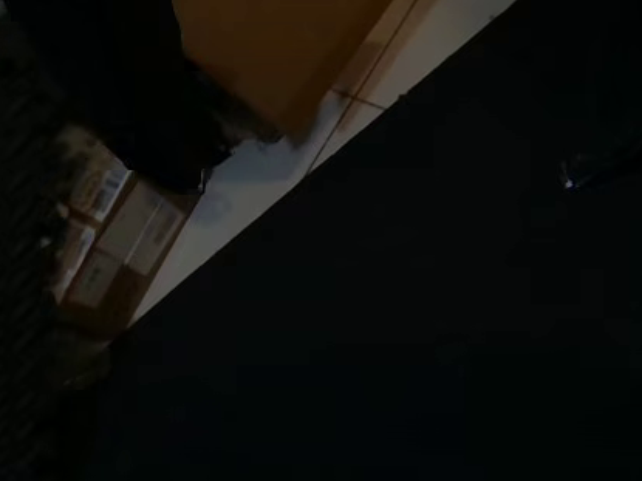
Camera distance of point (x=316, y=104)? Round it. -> roughly 71 centimeters
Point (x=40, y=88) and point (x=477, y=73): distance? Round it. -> roughly 51 centimeters
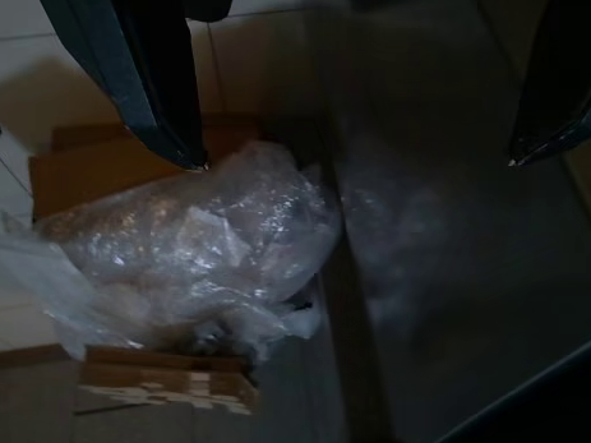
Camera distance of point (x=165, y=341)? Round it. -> roughly 107 centimeters
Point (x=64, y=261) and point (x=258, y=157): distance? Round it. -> roughly 42 centimeters
